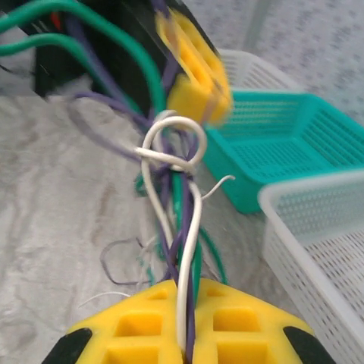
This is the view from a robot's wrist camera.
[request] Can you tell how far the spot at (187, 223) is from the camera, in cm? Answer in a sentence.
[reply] From the viewpoint of this photo, the spot at (187, 223) is 7.8 cm away.
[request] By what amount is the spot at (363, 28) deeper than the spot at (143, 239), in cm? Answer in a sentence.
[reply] The front-to-back separation from the spot at (143, 239) back to the spot at (363, 28) is 16.8 cm.
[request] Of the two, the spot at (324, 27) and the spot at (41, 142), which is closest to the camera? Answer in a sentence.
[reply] Between the spot at (324, 27) and the spot at (41, 142), the one closer to the camera is the spot at (41, 142).
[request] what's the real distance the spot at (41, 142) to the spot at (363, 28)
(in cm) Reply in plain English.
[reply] Straight-line distance, the spot at (41, 142) to the spot at (363, 28): 65.2 cm.
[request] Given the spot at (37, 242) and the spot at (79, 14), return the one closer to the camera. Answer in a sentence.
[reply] Of the spot at (37, 242) and the spot at (79, 14), the shallower in depth is the spot at (79, 14).
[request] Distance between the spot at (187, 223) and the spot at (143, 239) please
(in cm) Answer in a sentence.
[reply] Measured in 3D, the distance from the spot at (187, 223) to the spot at (143, 239) is 34.4 cm.
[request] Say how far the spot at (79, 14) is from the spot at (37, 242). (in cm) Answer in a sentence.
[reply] The segment joining the spot at (79, 14) and the spot at (37, 242) has a length of 31.6 cm.
